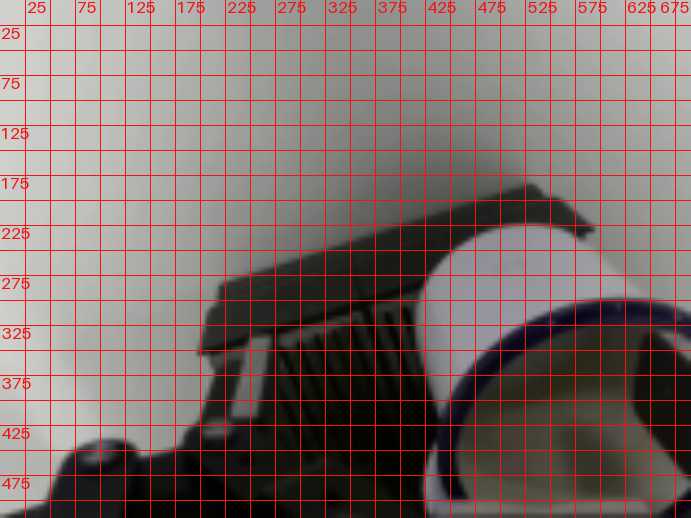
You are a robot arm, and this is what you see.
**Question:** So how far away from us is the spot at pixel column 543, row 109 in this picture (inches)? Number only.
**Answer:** 12.4

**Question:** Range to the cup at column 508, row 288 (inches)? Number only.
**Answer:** 8.2

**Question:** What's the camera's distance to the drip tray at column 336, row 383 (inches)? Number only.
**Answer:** 10.9

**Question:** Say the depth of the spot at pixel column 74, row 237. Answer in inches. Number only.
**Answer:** 12.6

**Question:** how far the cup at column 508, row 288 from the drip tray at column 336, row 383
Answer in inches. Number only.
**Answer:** 3.9

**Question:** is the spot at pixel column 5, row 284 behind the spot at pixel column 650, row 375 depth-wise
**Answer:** yep

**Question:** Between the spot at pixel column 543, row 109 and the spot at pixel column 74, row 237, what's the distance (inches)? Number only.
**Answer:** 9.3

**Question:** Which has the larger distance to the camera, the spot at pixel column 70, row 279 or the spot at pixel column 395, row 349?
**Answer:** spot at pixel column 70, row 279

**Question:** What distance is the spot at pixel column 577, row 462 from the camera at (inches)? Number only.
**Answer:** 9.3

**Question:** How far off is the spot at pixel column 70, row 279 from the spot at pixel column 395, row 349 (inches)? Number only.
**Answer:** 6.8

